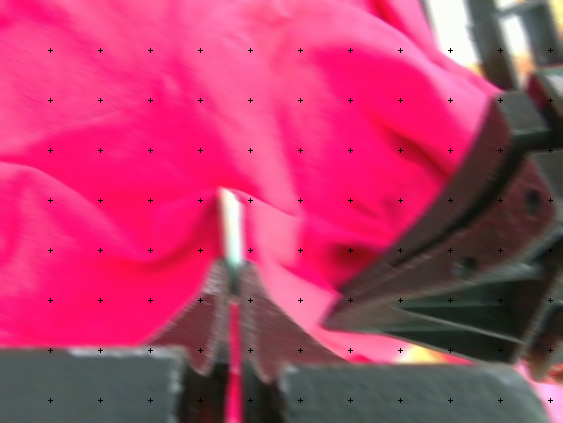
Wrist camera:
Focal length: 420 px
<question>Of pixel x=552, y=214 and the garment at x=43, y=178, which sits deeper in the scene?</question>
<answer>The garment at x=43, y=178.</answer>
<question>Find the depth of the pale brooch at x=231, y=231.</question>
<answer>About 13.9 cm.</answer>
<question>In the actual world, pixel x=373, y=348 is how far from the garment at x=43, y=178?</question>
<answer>About 17.9 cm.</answer>
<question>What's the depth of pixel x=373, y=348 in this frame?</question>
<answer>About 22.0 cm.</answer>
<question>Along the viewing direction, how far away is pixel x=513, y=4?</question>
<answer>About 34.9 cm.</answer>
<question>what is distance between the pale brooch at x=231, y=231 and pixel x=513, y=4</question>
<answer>About 33.4 cm.</answer>
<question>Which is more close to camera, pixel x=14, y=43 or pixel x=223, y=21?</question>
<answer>Pixel x=14, y=43.</answer>
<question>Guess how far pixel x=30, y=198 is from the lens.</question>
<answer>About 17.1 cm.</answer>
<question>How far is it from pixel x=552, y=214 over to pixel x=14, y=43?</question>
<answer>About 21.5 cm.</answer>
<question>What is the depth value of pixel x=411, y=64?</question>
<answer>About 22.4 cm.</answer>
